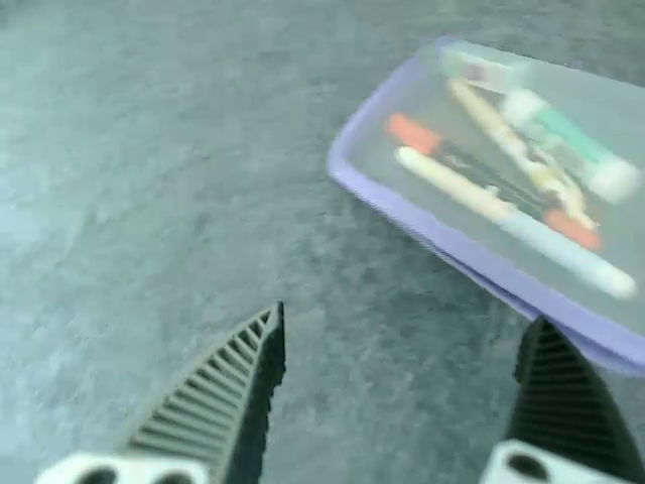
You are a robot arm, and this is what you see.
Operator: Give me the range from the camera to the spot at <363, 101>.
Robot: 304 millimetres
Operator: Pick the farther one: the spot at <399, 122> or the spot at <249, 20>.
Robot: The spot at <249, 20>
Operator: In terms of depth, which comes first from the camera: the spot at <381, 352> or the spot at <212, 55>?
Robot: The spot at <381, 352>
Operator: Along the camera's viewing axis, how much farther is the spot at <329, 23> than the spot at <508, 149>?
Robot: 78 millimetres
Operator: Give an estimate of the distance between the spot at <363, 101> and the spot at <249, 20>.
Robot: 104 millimetres
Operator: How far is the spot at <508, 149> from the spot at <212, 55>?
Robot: 207 millimetres
